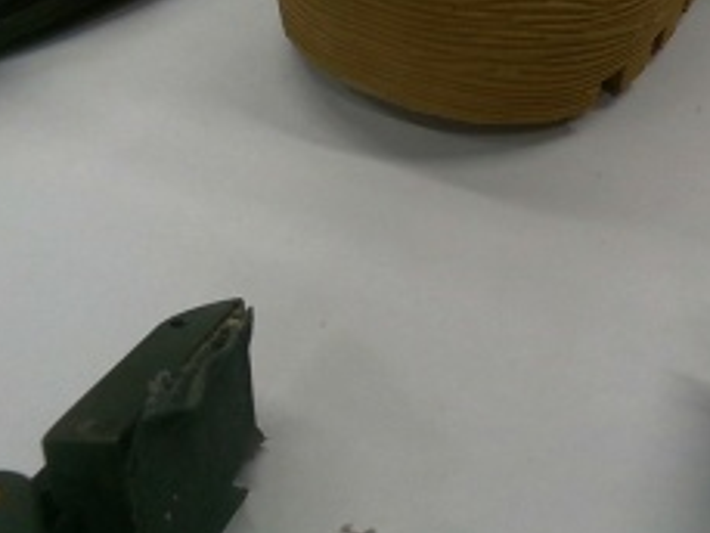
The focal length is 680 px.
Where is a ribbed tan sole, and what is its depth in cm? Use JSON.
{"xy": [479, 26], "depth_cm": 11.8}
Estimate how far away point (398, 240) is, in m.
0.13
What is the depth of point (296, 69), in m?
0.15
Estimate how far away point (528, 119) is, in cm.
13.4
